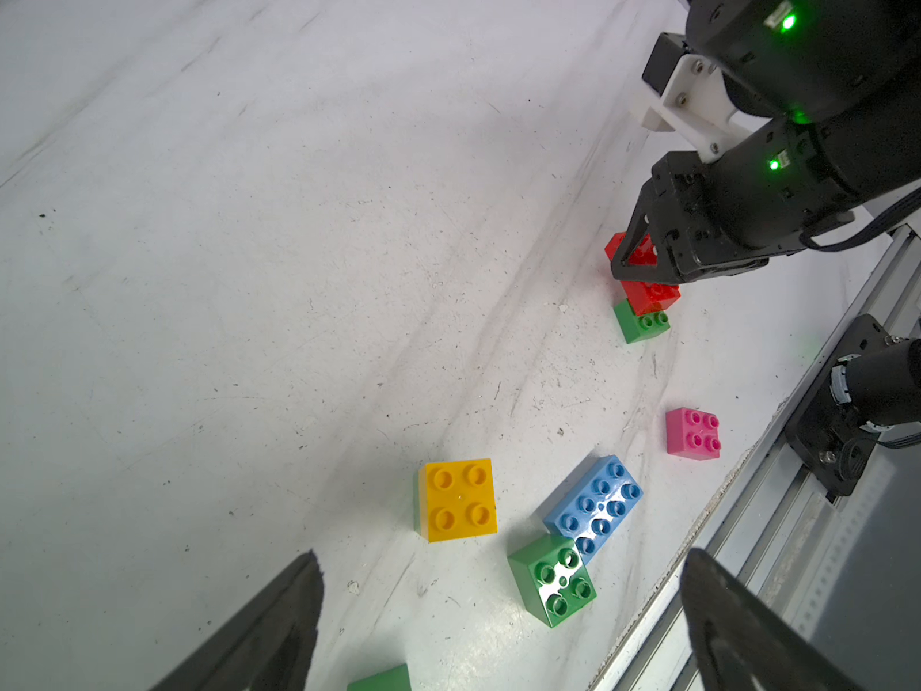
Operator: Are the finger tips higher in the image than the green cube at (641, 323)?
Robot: No.
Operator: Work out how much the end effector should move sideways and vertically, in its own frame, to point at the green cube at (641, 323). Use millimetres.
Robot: Right by 123 millimetres; down by 34 millimetres.
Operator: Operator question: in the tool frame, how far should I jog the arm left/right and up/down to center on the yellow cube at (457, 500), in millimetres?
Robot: Left by 13 millimetres; down by 48 millimetres.
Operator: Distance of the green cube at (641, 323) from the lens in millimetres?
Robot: 306 millimetres.
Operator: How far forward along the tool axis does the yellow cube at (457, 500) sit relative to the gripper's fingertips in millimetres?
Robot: 64 millimetres.
